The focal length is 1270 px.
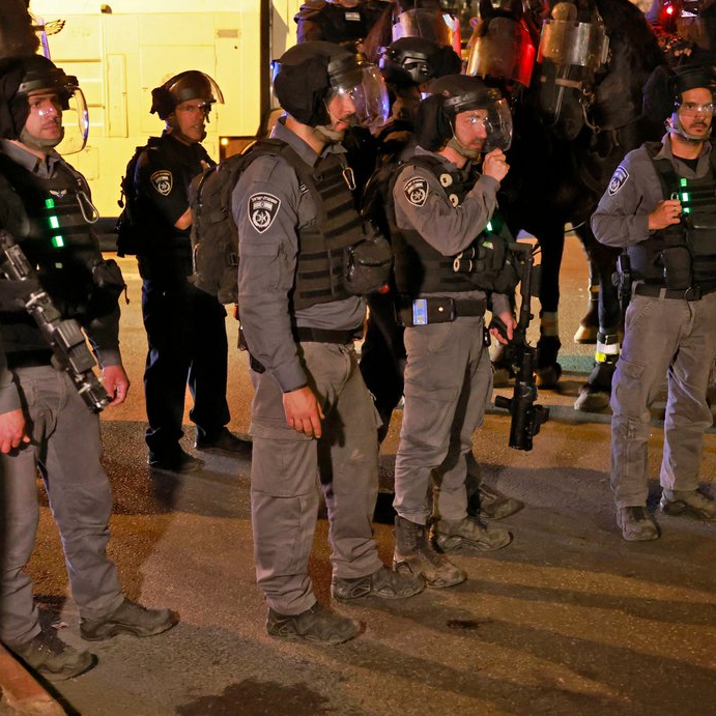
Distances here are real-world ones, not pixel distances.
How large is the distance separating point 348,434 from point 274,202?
38.0 inches

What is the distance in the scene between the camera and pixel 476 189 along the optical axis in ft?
15.9

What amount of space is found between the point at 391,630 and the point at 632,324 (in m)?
1.76

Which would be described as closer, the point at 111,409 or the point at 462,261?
the point at 462,261

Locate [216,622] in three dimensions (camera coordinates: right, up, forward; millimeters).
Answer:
(-527, -985, 4923)

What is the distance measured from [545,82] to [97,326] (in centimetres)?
366

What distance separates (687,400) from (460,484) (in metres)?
1.12

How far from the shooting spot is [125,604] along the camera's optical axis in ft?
15.8

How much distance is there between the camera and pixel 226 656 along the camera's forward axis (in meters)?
4.63

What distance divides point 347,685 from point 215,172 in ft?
6.04

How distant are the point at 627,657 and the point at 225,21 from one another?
32.4ft

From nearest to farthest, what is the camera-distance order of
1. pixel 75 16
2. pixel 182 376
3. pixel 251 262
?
1. pixel 251 262
2. pixel 182 376
3. pixel 75 16

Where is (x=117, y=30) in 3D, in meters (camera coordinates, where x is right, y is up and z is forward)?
(-2.47, 3.37, 13.11)

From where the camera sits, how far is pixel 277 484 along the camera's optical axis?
4.62m

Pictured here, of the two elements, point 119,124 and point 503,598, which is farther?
point 119,124

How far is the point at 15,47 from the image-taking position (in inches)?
319

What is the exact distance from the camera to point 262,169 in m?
4.36

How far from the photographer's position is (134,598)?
5.19 meters

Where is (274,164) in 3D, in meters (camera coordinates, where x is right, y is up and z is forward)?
(-0.29, 0.67, 4.38)

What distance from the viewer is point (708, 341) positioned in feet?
18.4

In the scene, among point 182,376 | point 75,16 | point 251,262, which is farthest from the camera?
point 75,16

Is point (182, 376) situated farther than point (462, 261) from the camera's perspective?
Yes

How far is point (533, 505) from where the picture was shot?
6.12 metres
